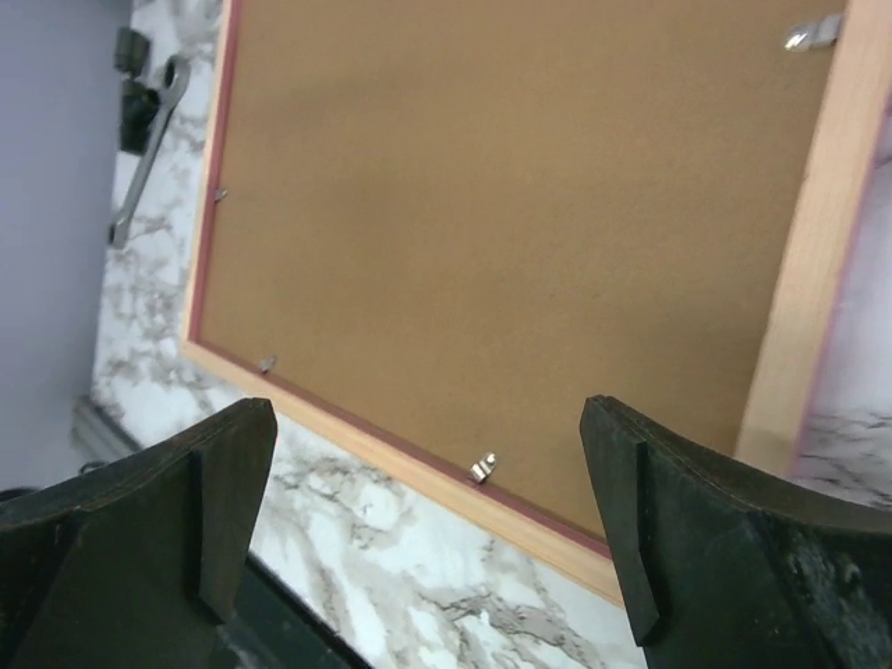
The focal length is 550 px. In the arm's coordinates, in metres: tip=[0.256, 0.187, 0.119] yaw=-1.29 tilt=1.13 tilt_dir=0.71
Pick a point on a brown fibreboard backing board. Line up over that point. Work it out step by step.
Brown fibreboard backing board: pixel (499, 212)
Where the gripper would land: (589, 401)
Gap right in the picture: about -0.040 m
Gap up in the picture: about 0.086 m
Picture right, in the arm's axes = (cos(yaw), sin(yaw)) = (cos(-1.29), sin(-1.29)) = (0.277, -0.961)
Picture up, in the arm's axes = (-sin(yaw), cos(yaw)) = (0.961, 0.277)
Move = gap right * picture right + gap up * picture up = -0.040 * (0.277, -0.961) + 0.086 * (0.961, 0.277) = (0.072, 0.062) m
Target = tip + move = (0.256, 0.187) + (0.072, 0.062) = (0.328, 0.249) m
Length of the move = sqrt(0.072^2 + 0.062^2) = 0.095 m
Lined up already (within 0.02 m)? 0.095 >= 0.02, so no
